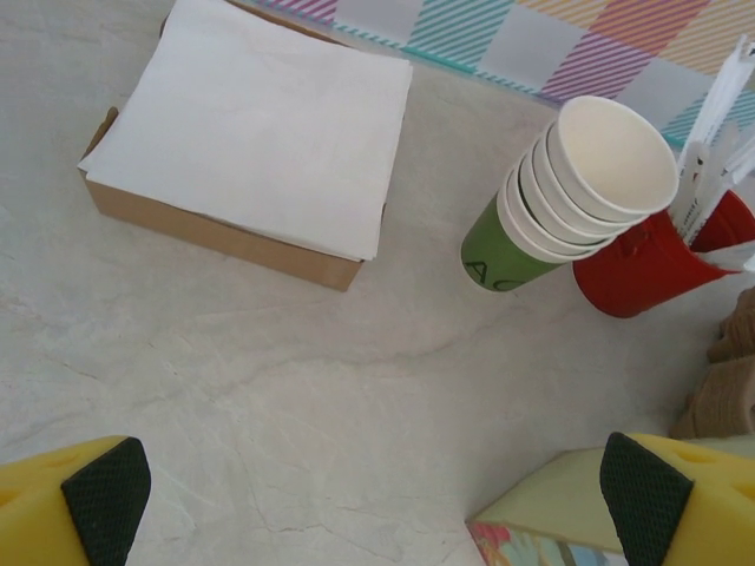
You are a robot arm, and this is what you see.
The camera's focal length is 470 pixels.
Question: Can you tell me which way the gripper should slide sideways to avoid the brown box at x=334, y=271?
[1] left [2] right
Answer: [2] right

Question: Is the red cup at x=649, y=268 currently positioned right of the claw?
[1] No [2] Yes
Answer: [2] Yes

